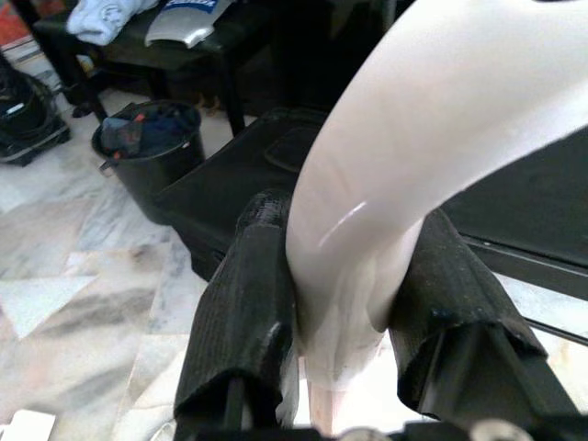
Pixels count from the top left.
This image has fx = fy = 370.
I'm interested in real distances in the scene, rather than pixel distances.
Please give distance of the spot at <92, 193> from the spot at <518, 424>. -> Roughly 144.4 centimeters in a straight line.
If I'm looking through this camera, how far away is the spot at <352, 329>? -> The depth is 7.1 centimeters.
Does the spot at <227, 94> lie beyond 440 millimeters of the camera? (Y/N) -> Y
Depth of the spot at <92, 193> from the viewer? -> Its depth is about 129.9 centimeters.
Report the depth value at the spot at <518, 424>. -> Approximately 6.6 centimeters.
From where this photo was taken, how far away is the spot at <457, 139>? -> About 6.7 centimeters from the camera.
